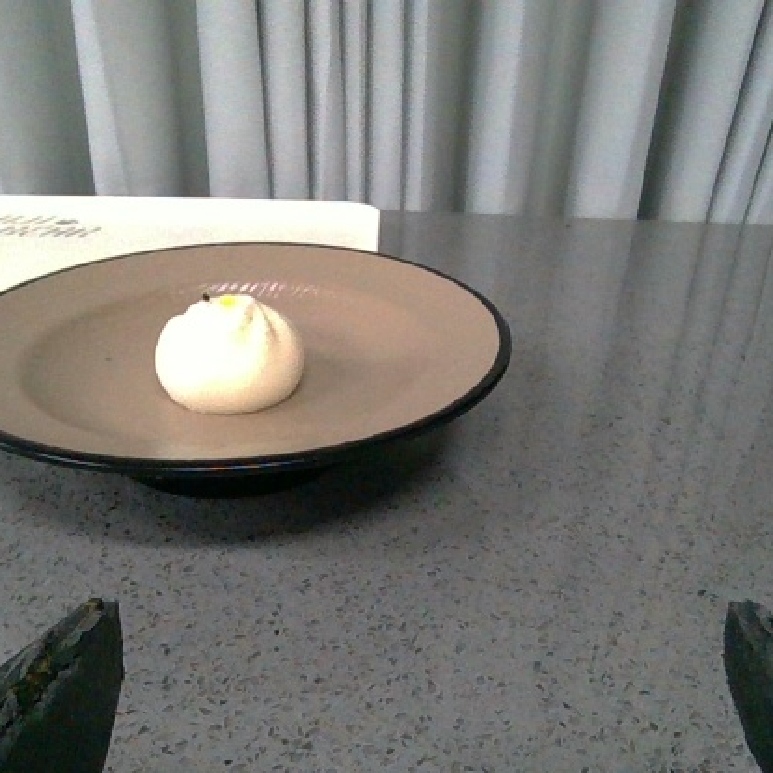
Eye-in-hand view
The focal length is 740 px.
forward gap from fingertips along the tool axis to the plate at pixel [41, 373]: 20.2 cm.
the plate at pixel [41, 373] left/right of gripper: Left.
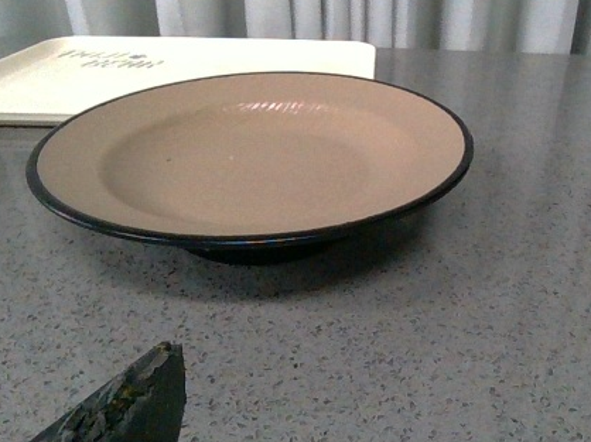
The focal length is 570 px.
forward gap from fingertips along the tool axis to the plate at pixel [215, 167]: 23.9 cm.
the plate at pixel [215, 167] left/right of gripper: Left.
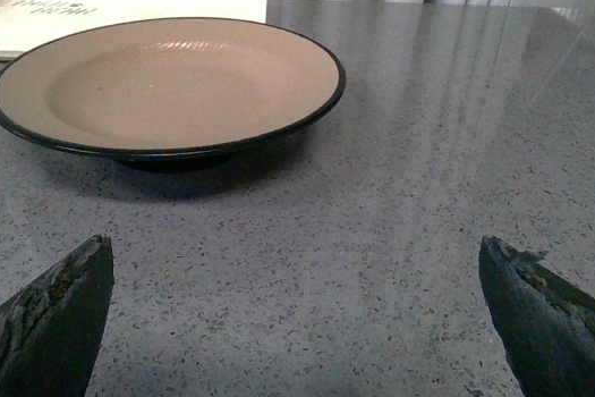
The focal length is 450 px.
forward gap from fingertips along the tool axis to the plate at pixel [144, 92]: 24.0 cm.
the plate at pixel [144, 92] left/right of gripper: Left.
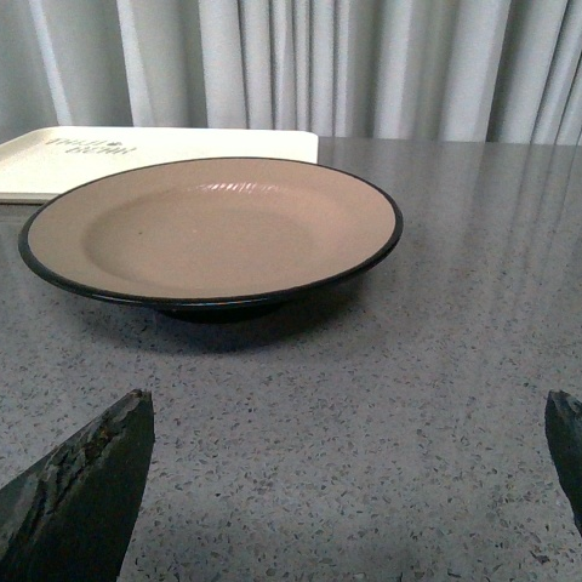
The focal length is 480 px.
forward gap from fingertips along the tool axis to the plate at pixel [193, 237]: 24.1 cm.
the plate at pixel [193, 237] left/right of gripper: Left.
